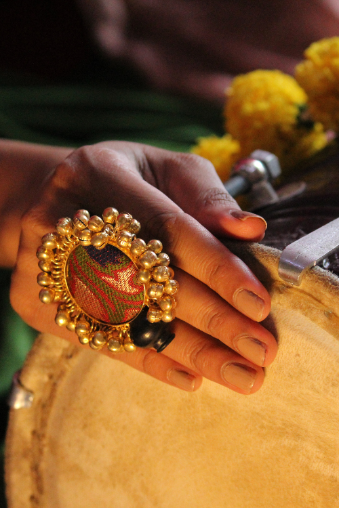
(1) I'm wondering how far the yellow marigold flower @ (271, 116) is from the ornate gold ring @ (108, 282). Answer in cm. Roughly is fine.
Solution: 20 cm
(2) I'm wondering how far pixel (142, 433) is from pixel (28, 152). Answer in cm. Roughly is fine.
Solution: 13 cm
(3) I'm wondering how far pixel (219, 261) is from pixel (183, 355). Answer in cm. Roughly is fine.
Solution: 4 cm
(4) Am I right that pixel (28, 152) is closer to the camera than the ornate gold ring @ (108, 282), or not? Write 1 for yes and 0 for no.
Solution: 0
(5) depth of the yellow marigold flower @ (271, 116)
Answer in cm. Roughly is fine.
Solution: 38 cm
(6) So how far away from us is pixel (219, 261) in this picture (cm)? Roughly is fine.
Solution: 20 cm
